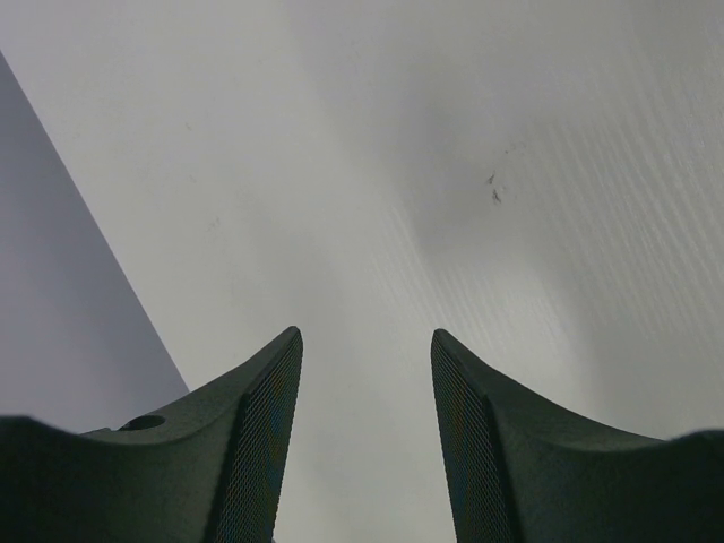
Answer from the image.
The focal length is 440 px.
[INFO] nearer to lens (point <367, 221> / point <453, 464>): point <453, 464>
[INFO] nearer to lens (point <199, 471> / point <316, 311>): point <199, 471>
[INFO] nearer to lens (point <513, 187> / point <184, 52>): point <513, 187>
